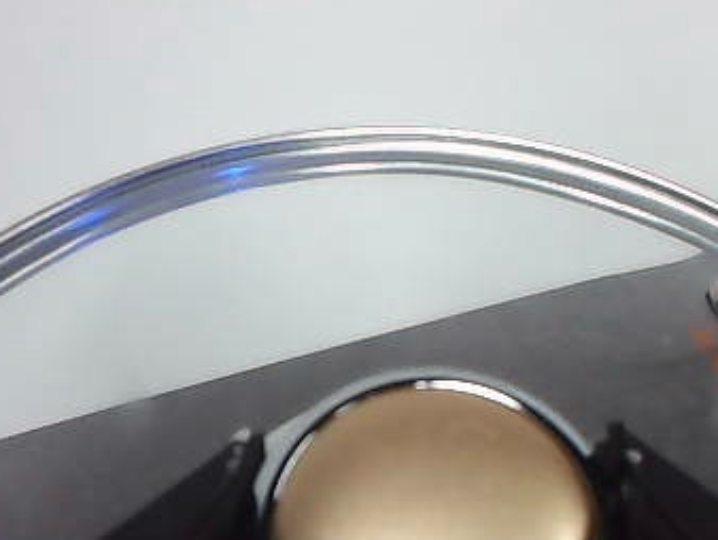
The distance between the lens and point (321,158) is 0.22 meters.
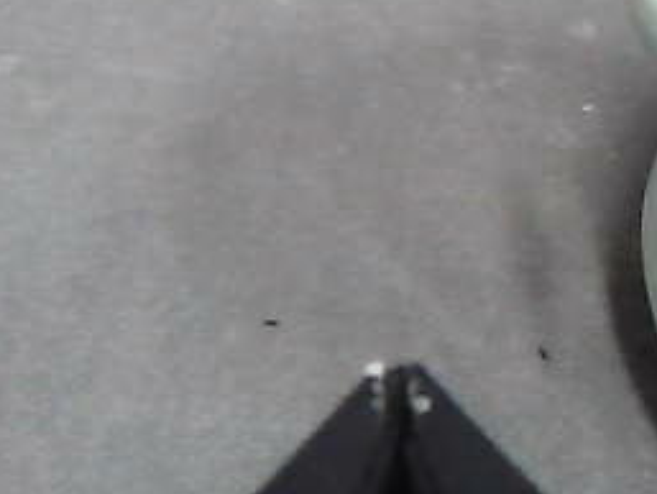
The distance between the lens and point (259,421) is 0.29 meters.
